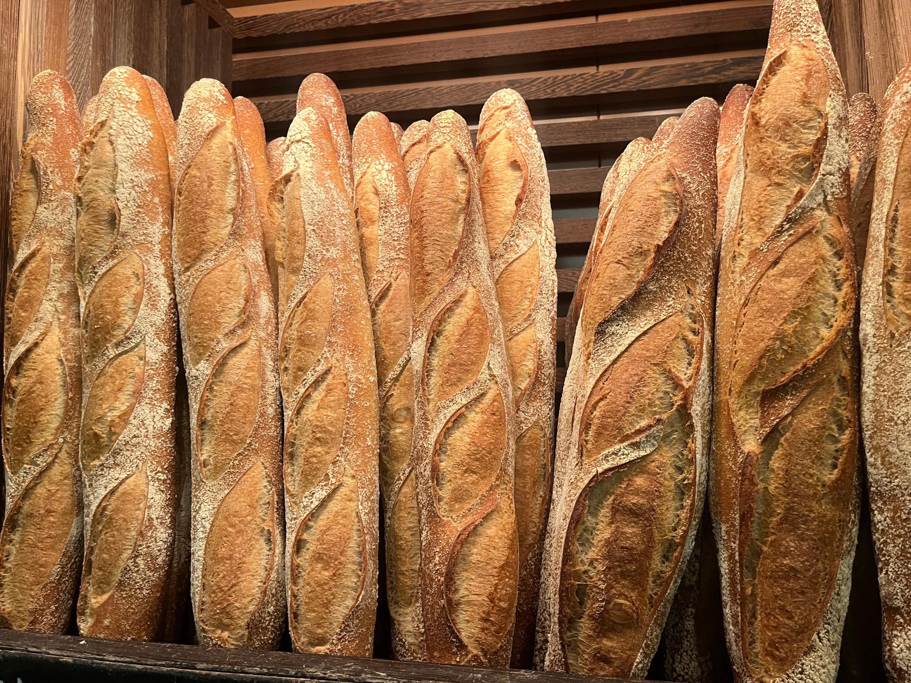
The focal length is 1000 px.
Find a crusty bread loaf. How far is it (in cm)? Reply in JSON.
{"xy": [523, 321], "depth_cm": 82.7}
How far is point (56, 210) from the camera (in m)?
0.891
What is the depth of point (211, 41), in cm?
110.8
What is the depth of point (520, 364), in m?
0.815
